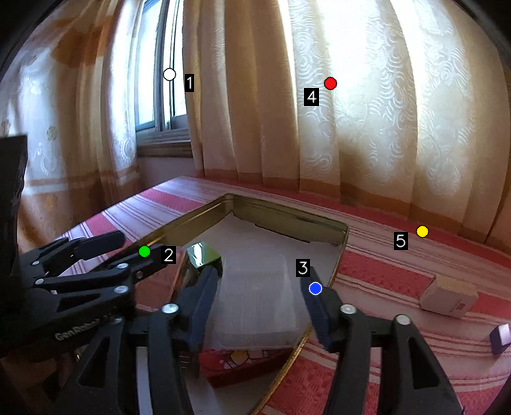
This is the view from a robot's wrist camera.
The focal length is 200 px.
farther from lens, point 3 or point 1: Point 1.
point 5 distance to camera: 29.3 cm.
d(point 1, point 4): 74.9 cm.
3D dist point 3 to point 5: 36.8 cm.
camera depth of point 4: 29.0 cm.
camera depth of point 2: 12.0 cm.
